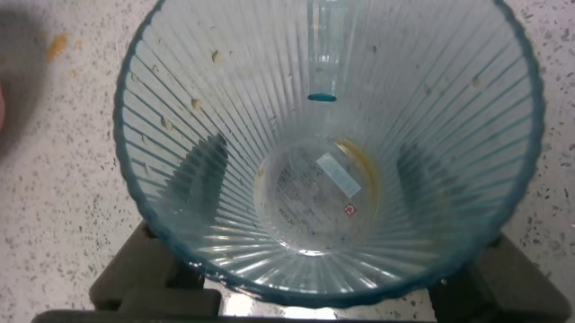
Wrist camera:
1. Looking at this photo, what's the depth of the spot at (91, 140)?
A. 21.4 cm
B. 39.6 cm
A
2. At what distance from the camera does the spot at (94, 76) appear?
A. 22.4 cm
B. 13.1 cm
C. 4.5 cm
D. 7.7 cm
A
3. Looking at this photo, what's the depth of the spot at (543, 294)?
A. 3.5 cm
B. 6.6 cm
B
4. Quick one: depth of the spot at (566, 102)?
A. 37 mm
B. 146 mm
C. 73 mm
B
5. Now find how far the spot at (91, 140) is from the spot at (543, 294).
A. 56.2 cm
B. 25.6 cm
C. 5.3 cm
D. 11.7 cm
B
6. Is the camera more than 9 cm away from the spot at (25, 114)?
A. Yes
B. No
A
